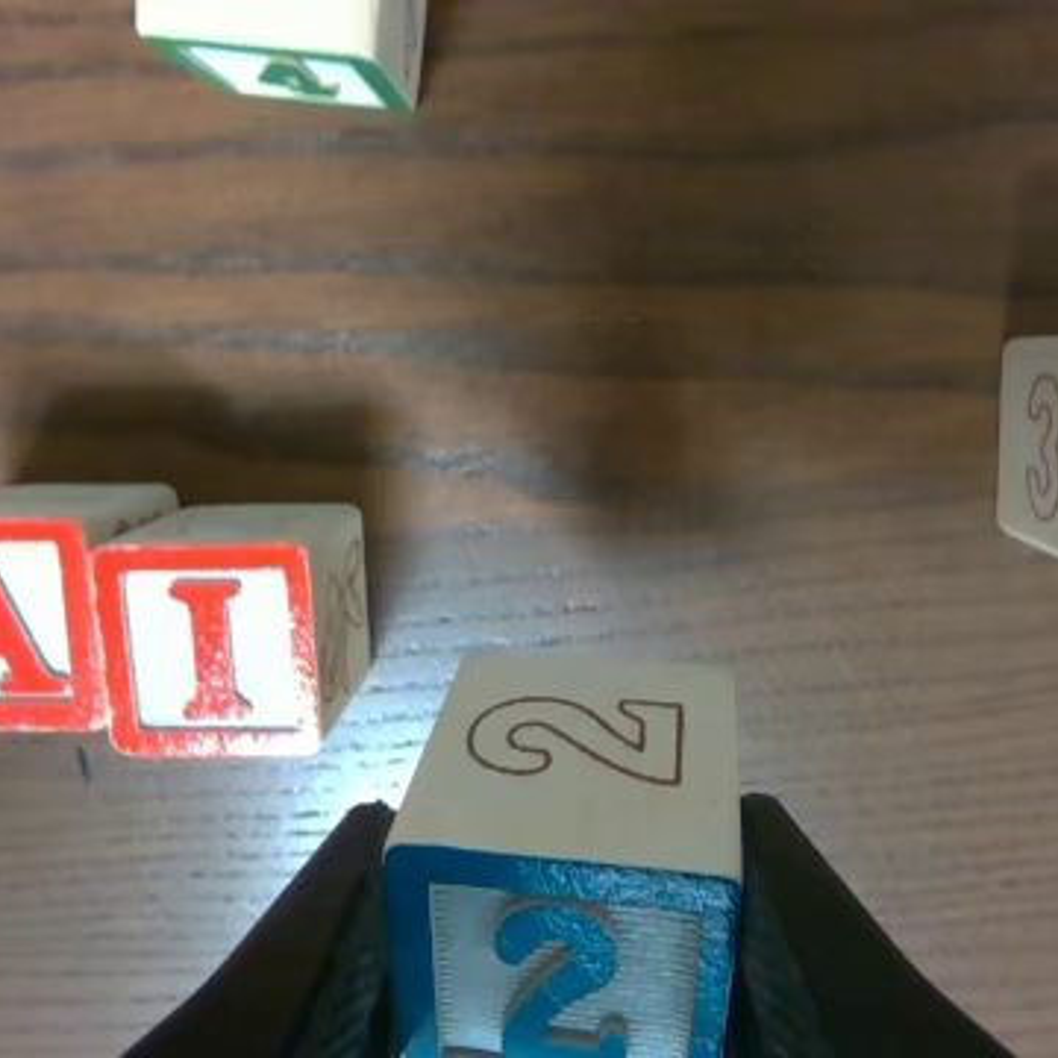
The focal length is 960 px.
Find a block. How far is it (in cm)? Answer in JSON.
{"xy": [562, 856], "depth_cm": 7.6}
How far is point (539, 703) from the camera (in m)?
0.096
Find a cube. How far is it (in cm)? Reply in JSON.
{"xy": [230, 583], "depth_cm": 12.6}
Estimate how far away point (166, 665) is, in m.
0.129
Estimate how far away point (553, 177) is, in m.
0.144
